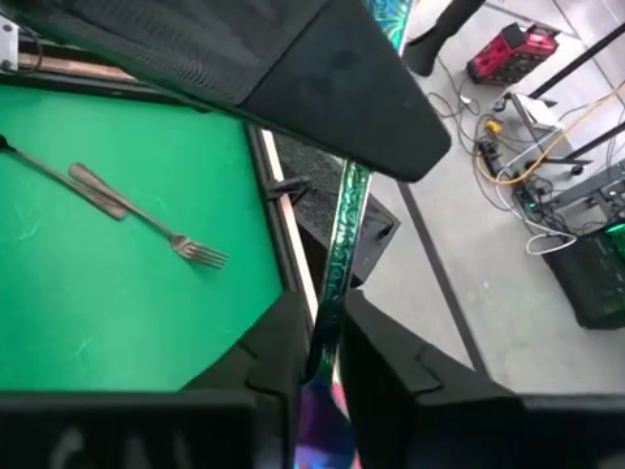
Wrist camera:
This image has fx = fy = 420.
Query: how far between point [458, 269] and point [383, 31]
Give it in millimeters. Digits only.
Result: 2166
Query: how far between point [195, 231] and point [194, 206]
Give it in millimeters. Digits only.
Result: 34
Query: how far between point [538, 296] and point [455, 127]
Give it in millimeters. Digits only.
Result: 1135
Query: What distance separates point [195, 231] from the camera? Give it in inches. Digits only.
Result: 19.5
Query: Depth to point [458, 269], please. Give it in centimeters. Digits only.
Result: 211.8
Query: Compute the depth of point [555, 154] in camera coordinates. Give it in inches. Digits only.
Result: 124.0
